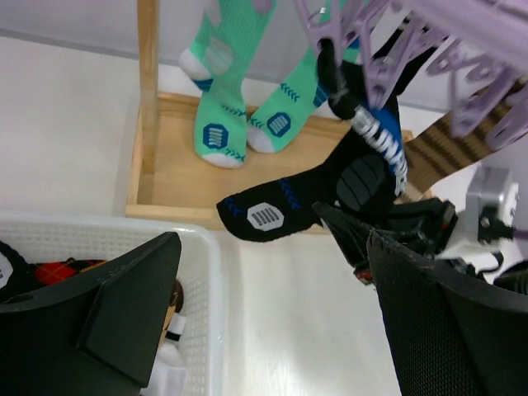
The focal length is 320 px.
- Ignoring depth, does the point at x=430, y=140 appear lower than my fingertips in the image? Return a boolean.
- false
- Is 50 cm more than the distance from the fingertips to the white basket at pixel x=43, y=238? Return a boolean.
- true
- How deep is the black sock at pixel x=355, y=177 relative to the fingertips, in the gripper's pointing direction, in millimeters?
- 133 mm
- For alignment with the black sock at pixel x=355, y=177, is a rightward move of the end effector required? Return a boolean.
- true
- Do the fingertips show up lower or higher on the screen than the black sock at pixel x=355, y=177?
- lower
